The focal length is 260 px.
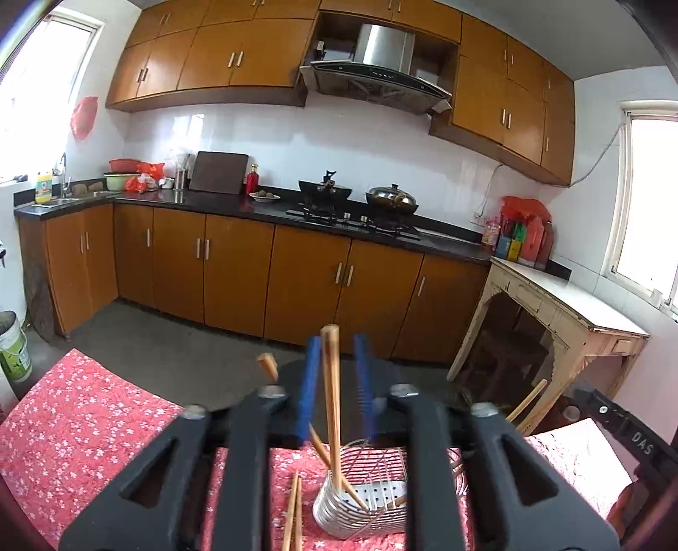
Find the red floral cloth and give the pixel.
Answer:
[71,424]

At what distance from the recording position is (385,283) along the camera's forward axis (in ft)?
4.34

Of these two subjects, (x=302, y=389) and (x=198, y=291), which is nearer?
(x=302, y=389)

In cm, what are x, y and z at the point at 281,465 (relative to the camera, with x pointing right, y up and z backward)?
(-7.5, -24.9, -27.1)

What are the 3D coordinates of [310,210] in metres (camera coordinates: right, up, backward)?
(-0.154, 0.361, -1.425)

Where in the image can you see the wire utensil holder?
(364, 504)

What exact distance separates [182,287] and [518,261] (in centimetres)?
223.3

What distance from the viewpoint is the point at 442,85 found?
1.32 meters

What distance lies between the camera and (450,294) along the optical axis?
1344mm

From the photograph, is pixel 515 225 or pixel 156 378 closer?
pixel 156 378

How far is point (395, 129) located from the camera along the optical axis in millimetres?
1566

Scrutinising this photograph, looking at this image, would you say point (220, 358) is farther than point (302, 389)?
Yes

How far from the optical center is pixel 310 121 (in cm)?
154.8

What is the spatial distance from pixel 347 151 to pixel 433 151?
60.7 centimetres

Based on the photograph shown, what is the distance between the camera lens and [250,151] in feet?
5.29

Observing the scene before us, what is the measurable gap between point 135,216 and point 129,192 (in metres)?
0.37

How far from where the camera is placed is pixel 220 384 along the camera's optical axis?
1.08m

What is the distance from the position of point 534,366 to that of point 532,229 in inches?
36.91

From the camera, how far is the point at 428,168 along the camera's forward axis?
164.7 centimetres
